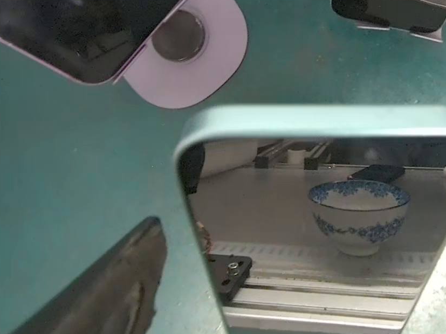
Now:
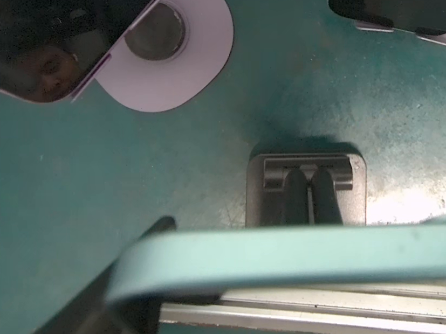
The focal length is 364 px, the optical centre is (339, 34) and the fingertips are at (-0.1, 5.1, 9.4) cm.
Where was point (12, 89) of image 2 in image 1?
[67, 70]
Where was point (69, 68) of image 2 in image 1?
[112, 55]
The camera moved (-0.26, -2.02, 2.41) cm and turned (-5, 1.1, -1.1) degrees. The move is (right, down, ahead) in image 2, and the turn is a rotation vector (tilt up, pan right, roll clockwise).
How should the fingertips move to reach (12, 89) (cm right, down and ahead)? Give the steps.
Match in image 1: (67, 70)
Lens distortion: small
With the camera's turn undone = (67, 70) rotated by (5, -1.1, 1.1) degrees = (57, 33)
Shift in y = 33 - 89 = -56 px
Pixels from centre = 33 - 34 = -1 px
Depth = (focal length × move down - pixels from centre × move ahead) / shift = (364 × (-2.02) - (-1) × 2.41) / (-56) = (-735.28 - (-2.41)) / (-56) = -732.87 / (-56) = 13.1 cm
Right of the camera = (x - centre x) × depth / focal length = (12 - 339) × 13.1 / 364 = -11.8 cm
Down from the camera = (y - centre y) × depth / focal length = (89 - 34) × 13.1 / 364 = 2.0 cm
From the fingertips = (right, down, depth) - fingertips = (-11.8, 2.0, 13.1) - (-0.1, 5.1, 9.4) = (-11.7, -3.1, 3.7) cm
Between the fingers? no
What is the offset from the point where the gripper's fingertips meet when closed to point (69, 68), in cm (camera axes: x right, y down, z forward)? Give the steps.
Match in image 1: (112, 55)
Lens distortion: small
With the camera's turn undone = (112, 55) rotated by (5, -1.1, 1.1) degrees = (102, 19)
Shift in y = 19 - 68 = -49 px
Pixels from centre = 19 - 34 = -15 px
Depth = (focal length × move down - pixels from centre × move ahead) / shift = (364 × (-2.02) - (-15) × 2.41) / (-49) = (-735.28 - (-36.15)) / (-49) = -699.13 / (-49) = 14.3 cm
Right of the camera = (x - centre x) × depth / focal length = (69 - 339) × 14.3 / 364 = -10.6 cm
Down from the camera = (y - centre y) × depth / focal length = (68 - 34) × 14.3 / 364 = 1.3 cm
From the fingertips = (right, down, depth) - fingertips = (-10.6, 1.3, 14.3) - (-0.1, 5.1, 9.4) = (-10.5, -3.8, 4.9) cm
Between the fingers? no
